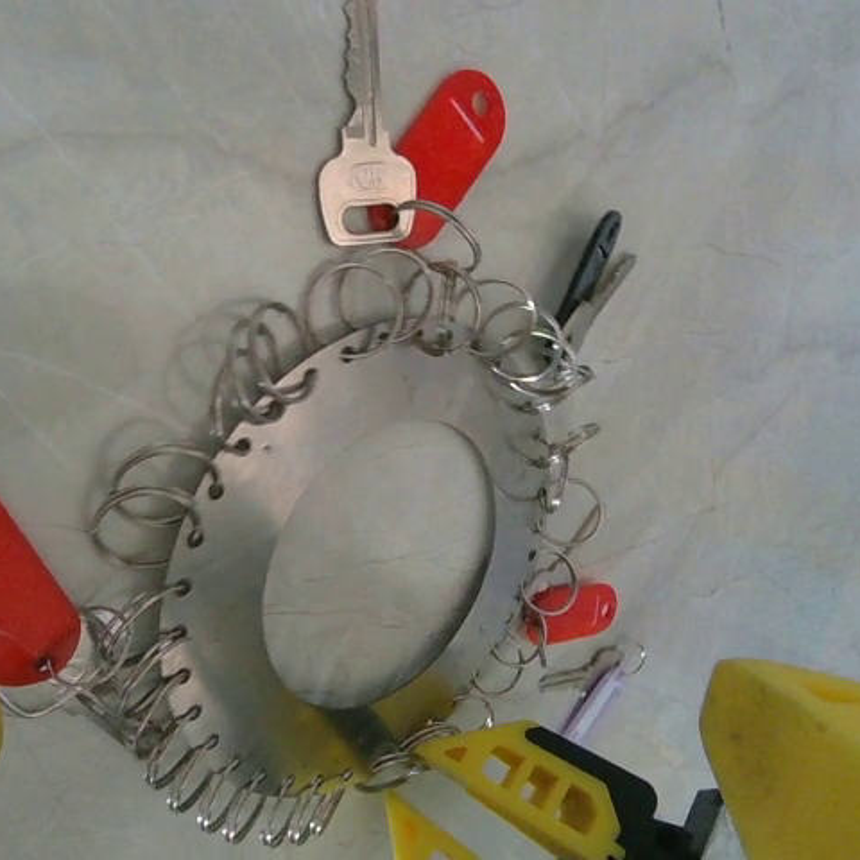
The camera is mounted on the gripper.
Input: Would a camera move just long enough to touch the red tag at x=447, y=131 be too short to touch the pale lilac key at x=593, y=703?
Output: yes
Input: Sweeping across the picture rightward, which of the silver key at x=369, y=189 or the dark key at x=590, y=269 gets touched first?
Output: the silver key
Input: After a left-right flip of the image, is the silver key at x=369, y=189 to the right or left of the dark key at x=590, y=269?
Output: right
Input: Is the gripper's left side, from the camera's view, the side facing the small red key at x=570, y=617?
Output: no
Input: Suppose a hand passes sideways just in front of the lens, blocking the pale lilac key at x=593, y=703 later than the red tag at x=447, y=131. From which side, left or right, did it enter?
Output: left
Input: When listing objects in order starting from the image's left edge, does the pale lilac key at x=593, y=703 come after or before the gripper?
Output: after
